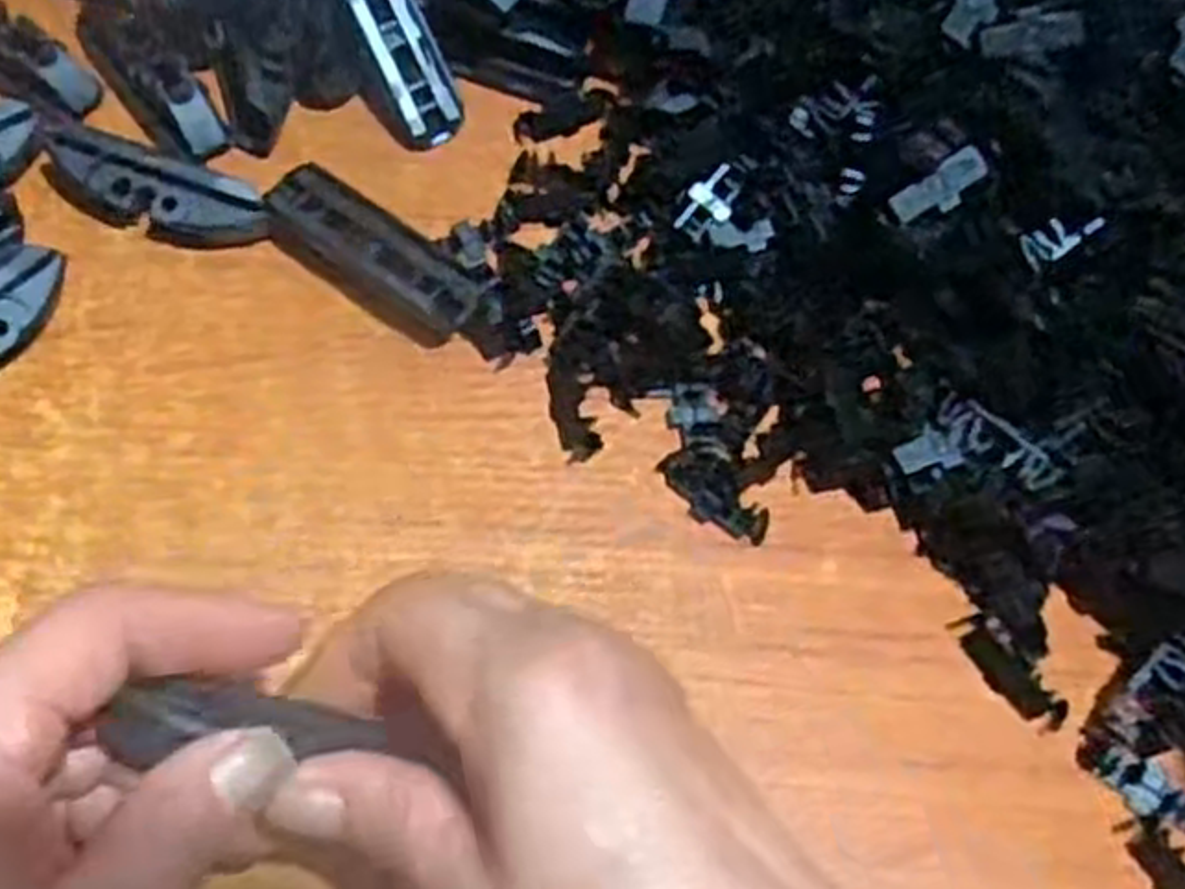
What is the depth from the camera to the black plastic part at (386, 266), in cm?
40.2
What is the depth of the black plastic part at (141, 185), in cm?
40.6
